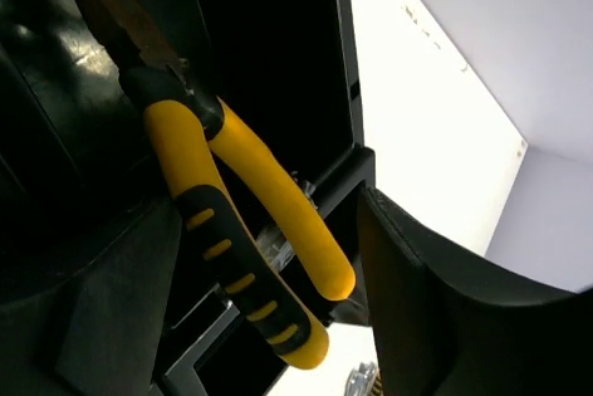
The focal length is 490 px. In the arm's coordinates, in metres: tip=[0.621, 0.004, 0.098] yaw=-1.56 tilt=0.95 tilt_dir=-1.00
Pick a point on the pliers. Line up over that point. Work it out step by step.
Pliers: pixel (189, 122)
Where the gripper would land: (251, 188)
Error right in the image ≈ -0.020 m
Error up in the image ≈ 0.028 m
Image right, in the arm's axes = (cos(yaw), sin(yaw)) = (cos(-1.56), sin(-1.56)) = (0.011, -1.000)
Image up, in the arm's axes = (-sin(yaw), cos(yaw)) = (1.000, 0.011)
Move = error right × image right + error up × image up = -0.020 × (0.011, -1.000) + 0.028 × (1.000, 0.011) = (0.028, 0.020) m
Target = tip + move = (0.621, 0.004) + (0.028, 0.020) = (0.649, 0.024) m
Length of the move = √(0.028² + 0.020²) = 0.034 m
Lined up to begin with (within 0.02 m)? 0.034 ≥ 0.02, so no
